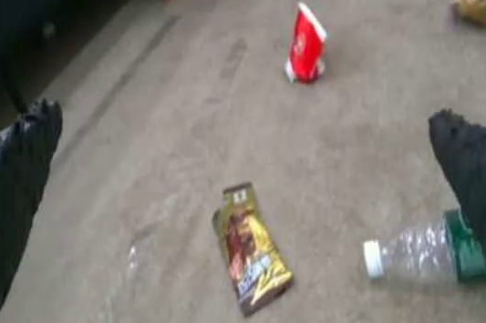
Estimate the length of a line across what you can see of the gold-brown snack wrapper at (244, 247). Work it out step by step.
Real size ≈ 6.9 cm
Opposite edges: (224, 257), (270, 237)
Apparent size = √((270 − 224)² + (257 − 237)²) = 50 px
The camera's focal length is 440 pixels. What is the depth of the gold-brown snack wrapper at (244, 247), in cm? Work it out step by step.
Distance from the camera = focal length × real size / apparent size = 440 × 6.9 / 50 = 60.7 cm
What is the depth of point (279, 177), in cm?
73.9
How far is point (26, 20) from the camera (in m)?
1.18
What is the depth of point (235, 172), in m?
0.78
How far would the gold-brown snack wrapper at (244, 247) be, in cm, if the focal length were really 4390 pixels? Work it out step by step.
Distance from the camera = focal length × real size / apparent size = 4390 × 6.9 / 50 = 605.8 cm
